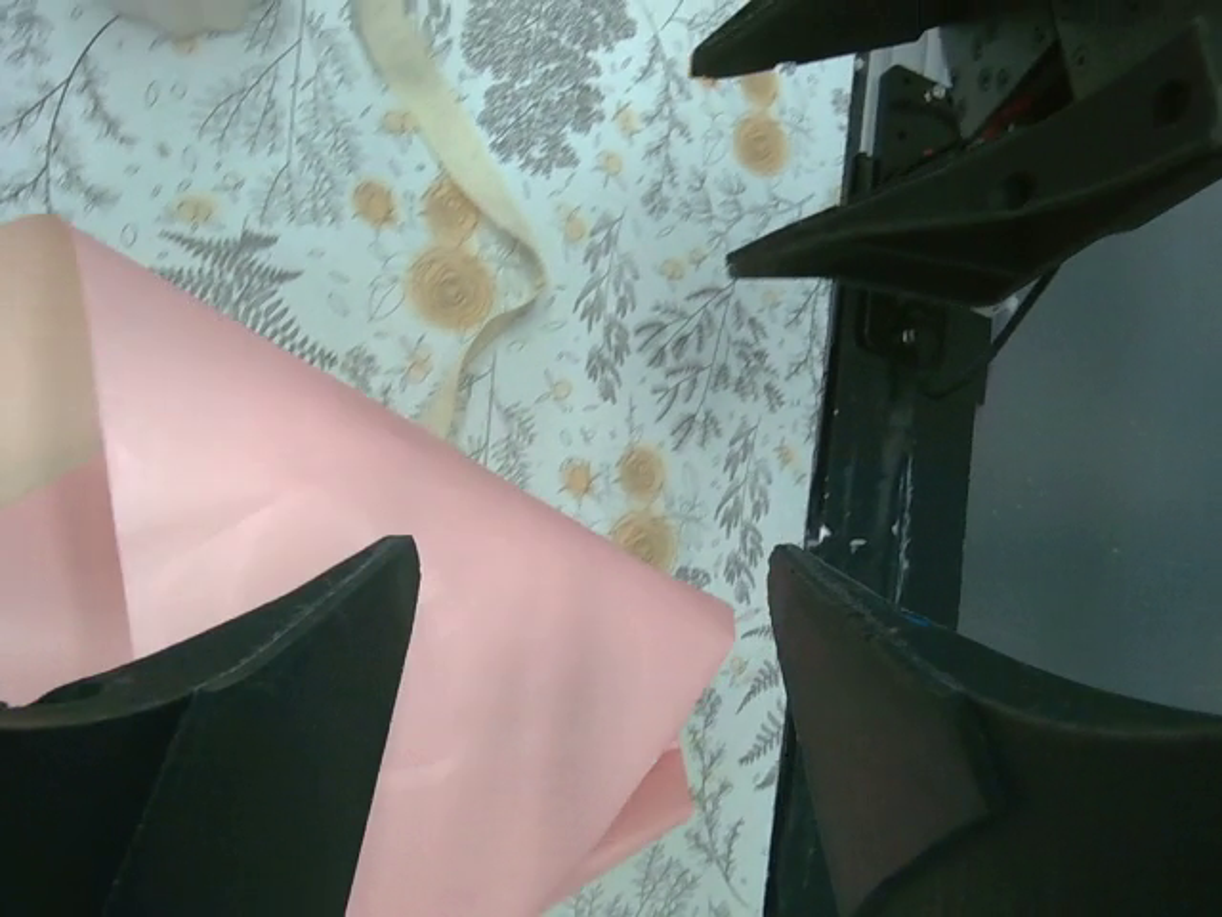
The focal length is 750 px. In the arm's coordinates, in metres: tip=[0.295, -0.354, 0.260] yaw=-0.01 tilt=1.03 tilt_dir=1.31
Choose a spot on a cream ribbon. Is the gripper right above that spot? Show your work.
Cream ribbon: at (401, 56)
Spot straight below the gripper: (448, 548)
Gap right in the picture ≈ -0.014 m
Gap up in the picture ≈ 0.244 m
Picture right, in the arm's axes = (cos(yaw), sin(yaw)) = (cos(-0.01), sin(-0.01)) = (1.000, -0.010)
Picture up, in the arm's axes = (-sin(yaw), cos(yaw)) = (0.010, 1.000)
Move = gap right × picture right + gap up × picture up = -0.014 × (1.000, -0.010) + 0.244 × (0.010, 1.000) = (-0.012, 0.244) m
Target = tip + move = (0.295, -0.354) + (-0.012, 0.244) = (0.283, -0.110) m
Length of the move = √((-0.012)² + 0.244²) = 0.244 m
Lined up (within 0.02 m)? 0.244 ≥ 0.02, so no
